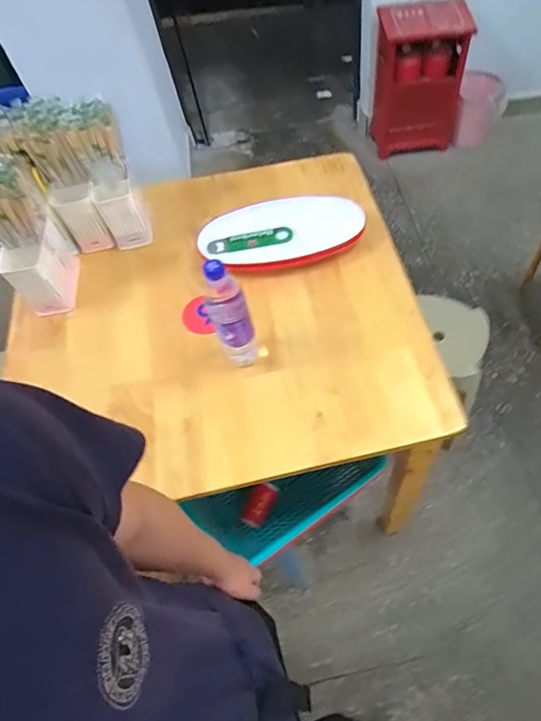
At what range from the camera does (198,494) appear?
0.768 metres

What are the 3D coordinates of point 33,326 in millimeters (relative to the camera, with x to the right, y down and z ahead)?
(-446, -64, 997)

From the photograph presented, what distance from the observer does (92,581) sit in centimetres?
25.4

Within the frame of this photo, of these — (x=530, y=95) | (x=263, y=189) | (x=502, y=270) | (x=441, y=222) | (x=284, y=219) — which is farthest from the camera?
(x=530, y=95)

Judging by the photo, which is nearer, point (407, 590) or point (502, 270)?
point (407, 590)

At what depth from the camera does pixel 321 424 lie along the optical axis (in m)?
0.797

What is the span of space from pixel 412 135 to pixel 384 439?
191.5 cm

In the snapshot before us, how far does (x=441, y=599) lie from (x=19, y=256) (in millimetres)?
1284

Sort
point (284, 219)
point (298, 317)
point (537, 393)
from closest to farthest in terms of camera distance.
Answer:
point (298, 317)
point (284, 219)
point (537, 393)

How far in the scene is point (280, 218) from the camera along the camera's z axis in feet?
3.331

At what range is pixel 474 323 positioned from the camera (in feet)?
3.913

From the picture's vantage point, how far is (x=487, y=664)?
115.2cm

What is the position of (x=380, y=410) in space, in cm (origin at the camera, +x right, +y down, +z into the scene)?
(19.0, 8.6, 79.0)

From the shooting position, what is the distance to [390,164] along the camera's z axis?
2.242m

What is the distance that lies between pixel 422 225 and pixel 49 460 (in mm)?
2045

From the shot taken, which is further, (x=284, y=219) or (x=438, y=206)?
(x=438, y=206)

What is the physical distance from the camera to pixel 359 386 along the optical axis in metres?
0.831

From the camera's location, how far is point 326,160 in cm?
116.0

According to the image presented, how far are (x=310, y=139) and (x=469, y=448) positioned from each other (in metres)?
1.703

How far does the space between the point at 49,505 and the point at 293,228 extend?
2.834ft

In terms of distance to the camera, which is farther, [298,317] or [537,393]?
[537,393]

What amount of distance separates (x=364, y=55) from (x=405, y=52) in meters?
0.312

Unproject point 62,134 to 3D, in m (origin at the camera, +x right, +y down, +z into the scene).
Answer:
(-0.360, -0.401, 0.928)
